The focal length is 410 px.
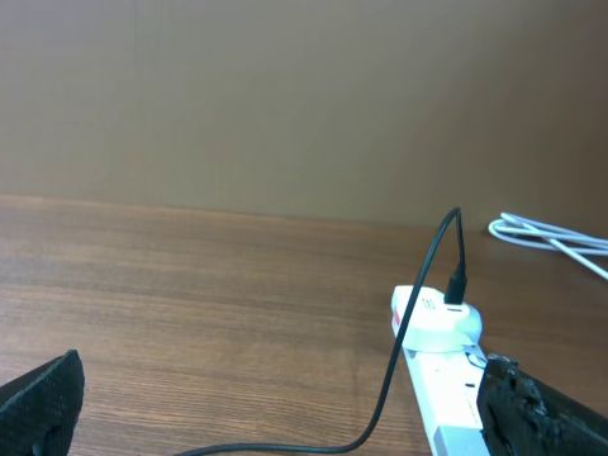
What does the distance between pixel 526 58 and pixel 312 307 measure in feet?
1.44

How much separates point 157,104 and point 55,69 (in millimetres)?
146

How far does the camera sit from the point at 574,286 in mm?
531

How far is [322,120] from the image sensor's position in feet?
1.93

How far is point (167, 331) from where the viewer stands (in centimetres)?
37.7

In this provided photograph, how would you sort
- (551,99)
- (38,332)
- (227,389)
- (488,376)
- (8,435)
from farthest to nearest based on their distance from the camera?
1. (551,99)
2. (38,332)
3. (227,389)
4. (488,376)
5. (8,435)

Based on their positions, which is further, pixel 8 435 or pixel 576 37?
pixel 576 37

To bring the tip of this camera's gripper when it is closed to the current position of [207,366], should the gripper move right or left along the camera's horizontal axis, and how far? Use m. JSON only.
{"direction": "left", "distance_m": 0.077}

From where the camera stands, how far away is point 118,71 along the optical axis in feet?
1.81

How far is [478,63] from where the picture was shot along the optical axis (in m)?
0.56

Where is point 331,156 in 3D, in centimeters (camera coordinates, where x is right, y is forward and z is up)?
(3.9, 61.1, 10.6)

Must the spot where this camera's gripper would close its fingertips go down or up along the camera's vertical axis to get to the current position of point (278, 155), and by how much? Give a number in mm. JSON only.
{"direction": "up", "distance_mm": 142}

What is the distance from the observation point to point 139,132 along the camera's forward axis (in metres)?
0.59

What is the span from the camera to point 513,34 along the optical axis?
54.7 cm

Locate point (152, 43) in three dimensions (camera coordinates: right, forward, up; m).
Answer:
(-0.203, 0.537, 0.247)

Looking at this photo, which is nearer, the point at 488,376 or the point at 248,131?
the point at 488,376

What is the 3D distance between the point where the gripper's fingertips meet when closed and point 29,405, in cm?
5.0

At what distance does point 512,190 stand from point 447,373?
0.41m

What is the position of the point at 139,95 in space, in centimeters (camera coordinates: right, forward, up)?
(-23.2, 56.6, 18.7)

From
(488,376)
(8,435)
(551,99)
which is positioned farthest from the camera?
(551,99)

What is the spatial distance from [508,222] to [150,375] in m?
0.56

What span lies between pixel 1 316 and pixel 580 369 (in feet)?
1.79

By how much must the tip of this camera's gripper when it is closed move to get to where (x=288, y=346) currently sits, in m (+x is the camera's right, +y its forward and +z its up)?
(-0.010, 0.282, -0.074)

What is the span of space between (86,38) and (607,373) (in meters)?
0.70

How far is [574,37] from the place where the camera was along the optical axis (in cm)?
55.0

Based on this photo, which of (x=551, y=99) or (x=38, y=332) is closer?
(x=38, y=332)

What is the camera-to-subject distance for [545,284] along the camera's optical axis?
53.0 centimetres
